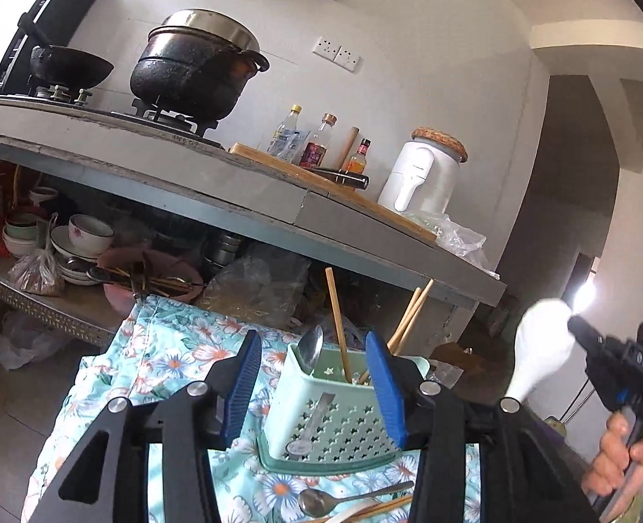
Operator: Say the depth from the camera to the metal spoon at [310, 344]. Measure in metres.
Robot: 0.239 m
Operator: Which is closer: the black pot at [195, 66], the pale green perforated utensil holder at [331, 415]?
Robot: The pale green perforated utensil holder
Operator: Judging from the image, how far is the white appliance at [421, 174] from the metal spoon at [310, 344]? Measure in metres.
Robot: 0.709 m
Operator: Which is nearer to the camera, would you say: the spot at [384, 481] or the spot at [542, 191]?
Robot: The spot at [384, 481]
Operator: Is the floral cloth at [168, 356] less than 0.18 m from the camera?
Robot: No
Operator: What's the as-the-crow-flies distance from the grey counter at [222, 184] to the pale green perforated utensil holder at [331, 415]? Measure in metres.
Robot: 0.318 m
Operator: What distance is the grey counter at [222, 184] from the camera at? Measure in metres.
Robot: 0.360 m
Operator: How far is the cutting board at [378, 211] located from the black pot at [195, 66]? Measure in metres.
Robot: 0.444 m
